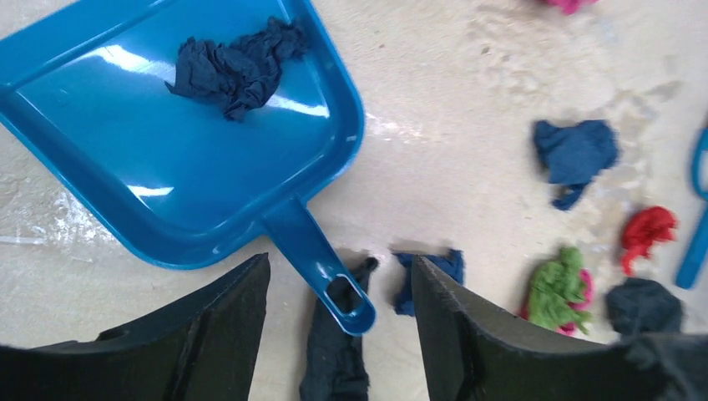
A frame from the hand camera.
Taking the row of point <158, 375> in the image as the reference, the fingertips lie above it.
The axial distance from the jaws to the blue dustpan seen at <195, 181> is 3.6 centimetres.
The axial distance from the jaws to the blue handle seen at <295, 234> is 2.4 centimetres.
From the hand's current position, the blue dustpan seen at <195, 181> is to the left.
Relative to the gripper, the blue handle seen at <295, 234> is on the left.
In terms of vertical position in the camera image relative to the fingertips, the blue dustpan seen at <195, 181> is further up.
